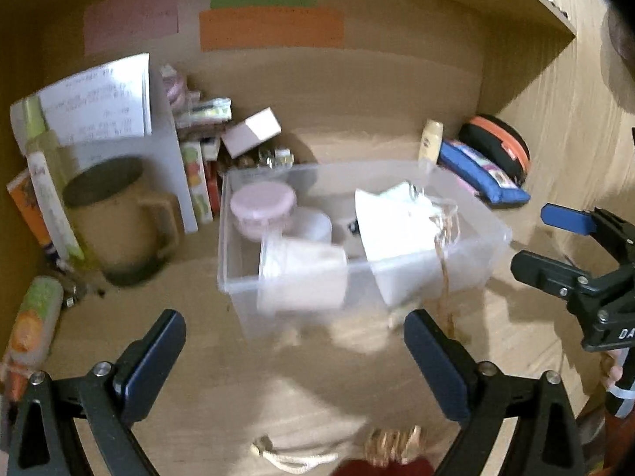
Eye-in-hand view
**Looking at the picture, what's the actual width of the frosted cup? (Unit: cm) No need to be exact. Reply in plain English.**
6 cm wide.

